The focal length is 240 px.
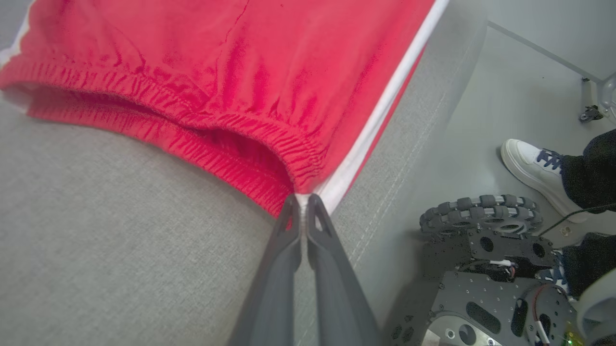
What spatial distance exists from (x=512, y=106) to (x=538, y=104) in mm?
81

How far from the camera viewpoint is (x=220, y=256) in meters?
0.13

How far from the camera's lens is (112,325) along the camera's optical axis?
4.19 inches

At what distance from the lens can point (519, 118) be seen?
0.56 meters

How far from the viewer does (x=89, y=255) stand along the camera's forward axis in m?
0.12

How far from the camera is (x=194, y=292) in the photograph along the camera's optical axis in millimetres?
120

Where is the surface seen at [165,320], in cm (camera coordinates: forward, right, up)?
(11.2, -6.8, -7.5)

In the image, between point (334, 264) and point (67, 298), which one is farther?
point (67, 298)

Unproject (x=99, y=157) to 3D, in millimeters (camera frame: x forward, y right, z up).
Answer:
(138, -123, 5)

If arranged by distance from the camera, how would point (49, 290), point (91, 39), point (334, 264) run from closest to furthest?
point (334, 264), point (49, 290), point (91, 39)

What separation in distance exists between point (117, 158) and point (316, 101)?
12.4 cm

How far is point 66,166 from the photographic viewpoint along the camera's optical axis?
13.2cm

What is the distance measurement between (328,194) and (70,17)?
18.9cm

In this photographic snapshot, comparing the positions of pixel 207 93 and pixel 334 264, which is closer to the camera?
pixel 334 264

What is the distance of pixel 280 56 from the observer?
0.15 m

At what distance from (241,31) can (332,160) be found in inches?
4.02

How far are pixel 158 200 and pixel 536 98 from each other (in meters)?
0.84

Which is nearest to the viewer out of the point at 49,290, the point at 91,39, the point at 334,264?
the point at 334,264

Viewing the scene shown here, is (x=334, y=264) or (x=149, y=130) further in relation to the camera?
(x=149, y=130)

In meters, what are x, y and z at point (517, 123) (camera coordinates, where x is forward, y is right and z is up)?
(0.554, 0.505, 0.103)

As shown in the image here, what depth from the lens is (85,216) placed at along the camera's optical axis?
0.404 feet

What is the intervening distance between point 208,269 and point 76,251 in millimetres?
66

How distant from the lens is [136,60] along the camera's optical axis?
13.4 centimetres
